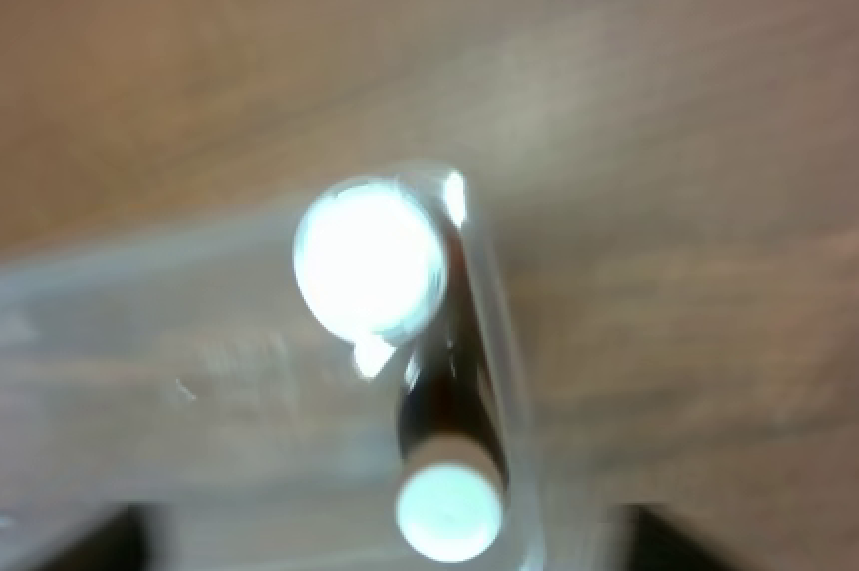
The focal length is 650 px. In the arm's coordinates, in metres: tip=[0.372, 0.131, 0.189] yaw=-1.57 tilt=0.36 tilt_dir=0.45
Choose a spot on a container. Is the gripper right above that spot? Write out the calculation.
Container: at (30, 390)
Spot straight below the gripper: (451, 338)
Offset right in the image ≈ -0.211 m
Offset up in the image ≈ -0.035 m
Image right, in the arm's axes = (cos(yaw), sin(yaw)) = (cos(-1.57), sin(-1.57)) = (0.001, -1.000)
Image up, in the arm's axes = (-sin(yaw), cos(yaw)) = (1.000, 0.001)
Move = offset right × image right + offset up × image up = -0.211 × (0.001, -1.000) + (-0.035) × (1.000, 0.001) = (-0.035, 0.211) m
New position = tip + move = (0.372, 0.131) + (-0.035, 0.211) = (0.337, 0.342) m
Distance to move = √((-0.035)² + 0.211²) = 0.214 m
Lined up (within 0.02 m)? 0.214 ≥ 0.02, so no
